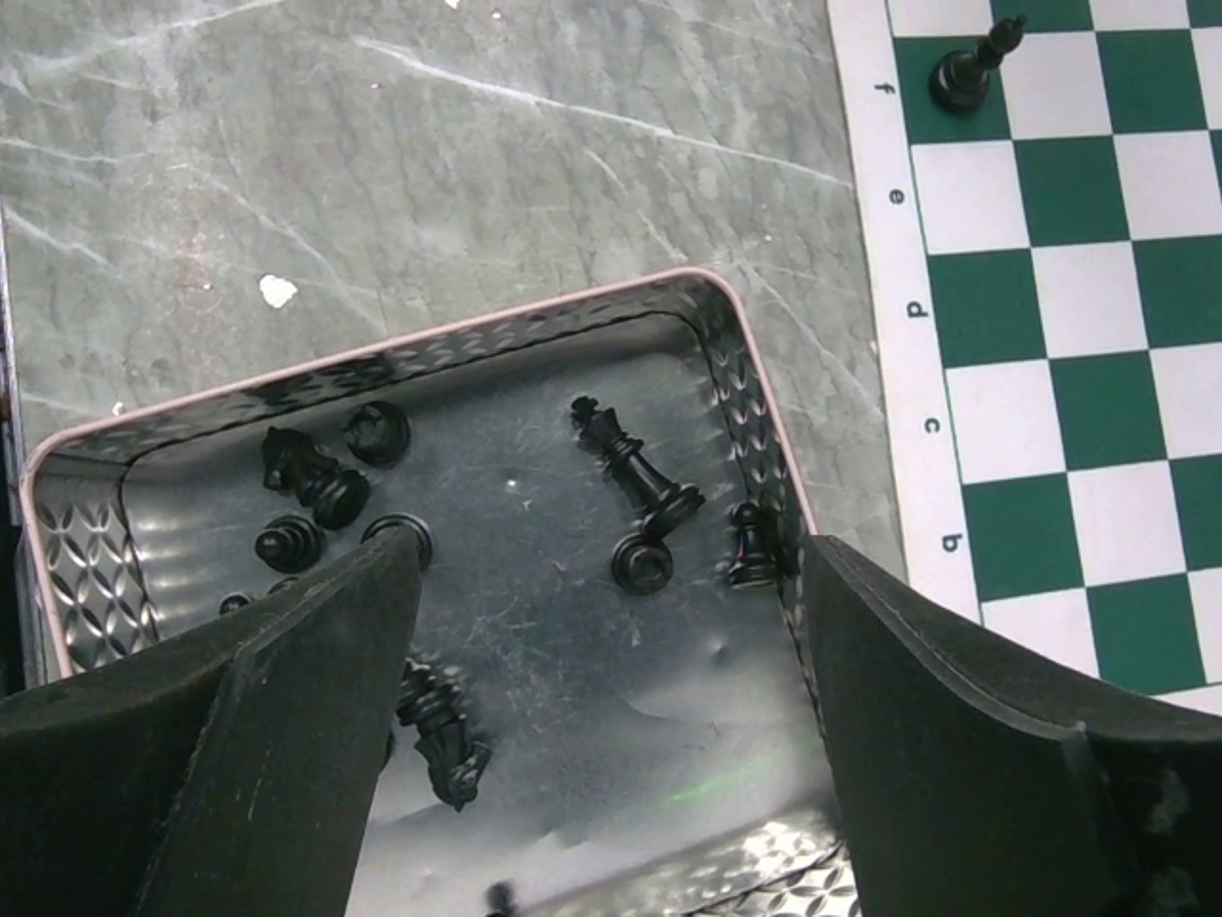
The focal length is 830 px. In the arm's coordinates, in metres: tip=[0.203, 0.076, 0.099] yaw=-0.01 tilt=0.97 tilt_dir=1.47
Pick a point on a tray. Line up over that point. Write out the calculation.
Tray: at (653, 807)
Where the gripper would land: (578, 548)
Offset right in the picture ≈ 0.022 m
Offset up in the picture ≈ -0.075 m
Picture right, in the arm's axes = (cos(yaw), sin(yaw)) = (cos(-0.01), sin(-0.01)) = (1.000, -0.010)
Picture up, in the arm's axes = (-sin(yaw), cos(yaw)) = (0.010, 1.000)
Move = offset right × picture right + offset up × picture up = 0.022 × (1.000, -0.010) + (-0.075) × (0.010, 1.000) = (0.021, -0.075) m
Target = tip + move = (0.203, 0.076) + (0.021, -0.075) = (0.224, 0.001) m
Distance to move = √(0.021² + (-0.075)²) = 0.078 m
Lined up to begin with (within 0.02 m)? 0.078 ≥ 0.02, so no
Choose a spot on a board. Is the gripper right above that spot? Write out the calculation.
Board: at (1148, 234)
Where the gripper would land: (578, 548)
Offset right in the picture ≈ 0.192 m
Offset up in the picture ≈ 0.104 m
Picture right, in the arm's axes = (cos(yaw), sin(yaw)) = (cos(-0.01), sin(-0.01)) = (1.000, -0.010)
Picture up, in the arm's axes = (-sin(yaw), cos(yaw)) = (0.010, 1.000)
Move = offset right × picture right + offset up × picture up = 0.192 × (1.000, -0.010) + 0.104 × (0.010, 1.000) = (0.193, 0.102) m
Target = tip + move = (0.203, 0.076) + (0.193, 0.102) = (0.396, 0.178) m
Distance to move = √(0.193² + 0.102²) = 0.218 m
Lined up (within 0.02 m)? 0.218 ≥ 0.02, so no
